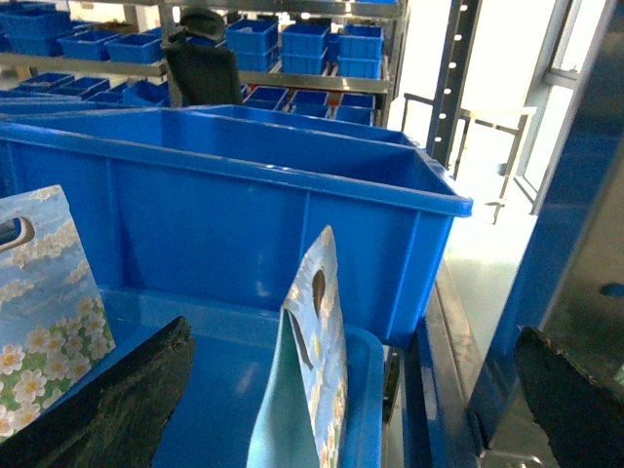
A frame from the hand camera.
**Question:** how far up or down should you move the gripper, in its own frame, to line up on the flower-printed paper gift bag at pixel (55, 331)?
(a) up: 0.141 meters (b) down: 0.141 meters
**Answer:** (b) down: 0.141 meters

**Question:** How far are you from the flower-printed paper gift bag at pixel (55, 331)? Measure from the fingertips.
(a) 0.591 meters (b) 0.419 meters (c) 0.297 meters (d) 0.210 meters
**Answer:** (c) 0.297 meters

